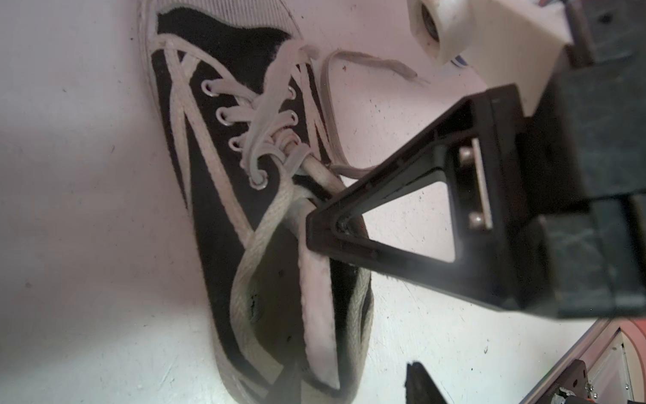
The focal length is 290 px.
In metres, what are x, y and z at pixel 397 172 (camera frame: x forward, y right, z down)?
(0.108, 0.029, -0.011)

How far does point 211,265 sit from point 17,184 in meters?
0.096

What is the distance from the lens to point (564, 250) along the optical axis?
2.20 inches

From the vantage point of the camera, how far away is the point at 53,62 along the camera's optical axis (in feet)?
0.497

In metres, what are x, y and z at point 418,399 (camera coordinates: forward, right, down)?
(0.075, 0.026, 0.051)

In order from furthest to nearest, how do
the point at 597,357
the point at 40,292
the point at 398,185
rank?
the point at 597,357, the point at 40,292, the point at 398,185

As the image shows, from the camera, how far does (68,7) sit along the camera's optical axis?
15.7 cm

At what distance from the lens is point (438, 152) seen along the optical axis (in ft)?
0.334

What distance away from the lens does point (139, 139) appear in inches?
6.43

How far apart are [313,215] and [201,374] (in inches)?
4.49

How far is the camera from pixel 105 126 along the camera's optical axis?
157 millimetres

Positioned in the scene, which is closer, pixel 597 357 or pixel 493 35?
pixel 493 35

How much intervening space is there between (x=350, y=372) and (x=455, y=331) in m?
0.198

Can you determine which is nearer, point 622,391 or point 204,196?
point 204,196

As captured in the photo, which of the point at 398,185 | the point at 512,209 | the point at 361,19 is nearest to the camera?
the point at 512,209

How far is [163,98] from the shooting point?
13.9 centimetres

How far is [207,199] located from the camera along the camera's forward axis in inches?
4.95

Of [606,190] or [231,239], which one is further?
[231,239]

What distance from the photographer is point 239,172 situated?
0.419 feet

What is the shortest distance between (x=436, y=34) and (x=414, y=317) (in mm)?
202

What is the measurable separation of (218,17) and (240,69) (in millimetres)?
30

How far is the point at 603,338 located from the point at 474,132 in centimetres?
60.3

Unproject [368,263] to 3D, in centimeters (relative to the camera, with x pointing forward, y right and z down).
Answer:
(10.6, 1.8, 2.2)
